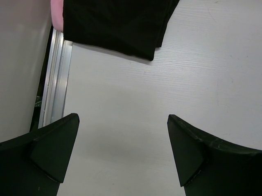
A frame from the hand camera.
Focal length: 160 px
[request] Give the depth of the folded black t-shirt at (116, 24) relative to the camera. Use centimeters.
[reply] Approximately 35.0 centimeters.
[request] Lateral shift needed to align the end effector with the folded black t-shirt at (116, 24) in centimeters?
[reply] For the folded black t-shirt at (116, 24): 2.1 centimeters to the left.
